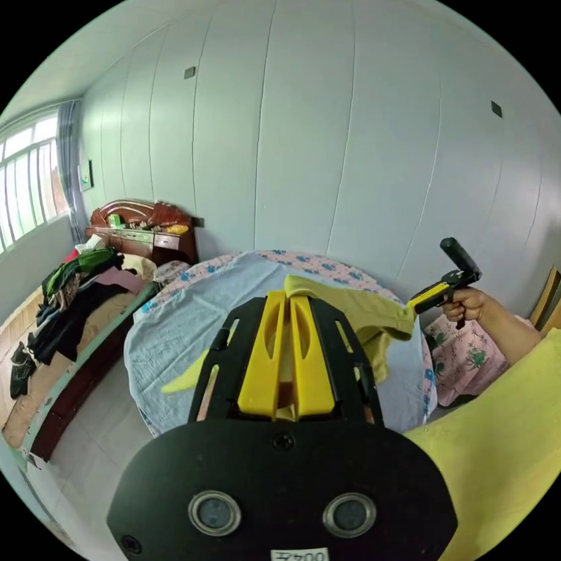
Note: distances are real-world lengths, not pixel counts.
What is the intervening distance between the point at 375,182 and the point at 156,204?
216.0 centimetres

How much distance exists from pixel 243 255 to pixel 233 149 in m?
0.91

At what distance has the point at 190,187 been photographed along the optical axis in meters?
1.59

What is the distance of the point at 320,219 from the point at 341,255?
1.114 ft

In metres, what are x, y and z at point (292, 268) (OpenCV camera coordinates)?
(0.083, -0.084, 1.307)

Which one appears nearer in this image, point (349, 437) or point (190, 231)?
point (349, 437)

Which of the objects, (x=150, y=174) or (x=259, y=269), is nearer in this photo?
(x=259, y=269)

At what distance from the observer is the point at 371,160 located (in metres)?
1.07

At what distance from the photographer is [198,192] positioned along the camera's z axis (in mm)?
1599

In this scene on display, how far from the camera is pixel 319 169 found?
4.010 feet

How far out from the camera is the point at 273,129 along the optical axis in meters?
1.15

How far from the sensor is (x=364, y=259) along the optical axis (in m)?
1.45

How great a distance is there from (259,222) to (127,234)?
182.9 centimetres

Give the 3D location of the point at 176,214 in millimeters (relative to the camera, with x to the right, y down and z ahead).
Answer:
(-1076, -703, 1719)

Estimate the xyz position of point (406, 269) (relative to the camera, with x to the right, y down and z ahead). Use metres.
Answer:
(1.057, -0.113, 1.365)

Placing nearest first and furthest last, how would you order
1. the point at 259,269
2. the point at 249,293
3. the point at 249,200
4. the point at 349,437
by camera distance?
1. the point at 349,437
2. the point at 249,293
3. the point at 259,269
4. the point at 249,200

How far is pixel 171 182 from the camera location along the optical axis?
161.7 cm

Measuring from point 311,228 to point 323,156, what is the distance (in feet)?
1.86

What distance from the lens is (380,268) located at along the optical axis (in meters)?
1.44

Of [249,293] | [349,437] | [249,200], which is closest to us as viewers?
[349,437]

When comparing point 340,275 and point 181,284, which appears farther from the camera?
point 340,275

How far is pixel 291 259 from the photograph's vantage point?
56.83 inches

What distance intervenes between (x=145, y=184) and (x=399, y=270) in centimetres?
280.3
